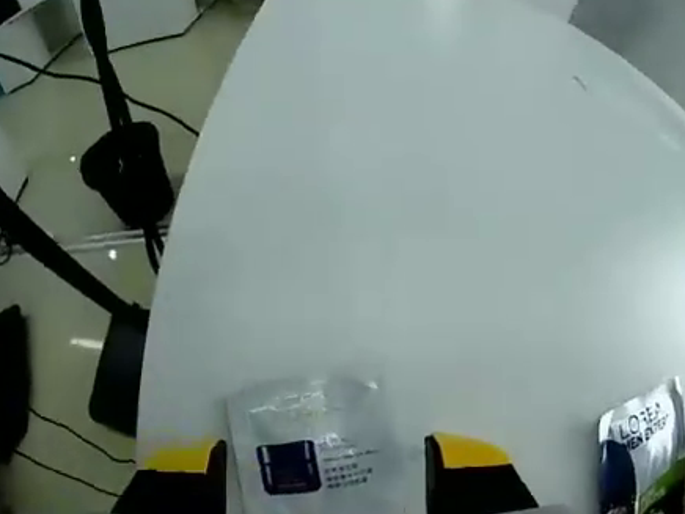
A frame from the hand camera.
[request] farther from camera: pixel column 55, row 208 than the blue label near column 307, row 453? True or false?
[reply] True.
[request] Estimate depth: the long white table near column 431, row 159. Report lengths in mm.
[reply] Close to 199 millimeters.
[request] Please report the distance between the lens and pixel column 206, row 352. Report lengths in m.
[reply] The depth is 0.130 meters.
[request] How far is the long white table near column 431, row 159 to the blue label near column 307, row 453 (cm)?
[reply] 17.7 centimeters or so.
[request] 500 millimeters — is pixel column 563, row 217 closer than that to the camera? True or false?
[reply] True.
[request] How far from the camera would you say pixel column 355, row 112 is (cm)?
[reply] Roughly 21.5 centimeters from the viewpoint.
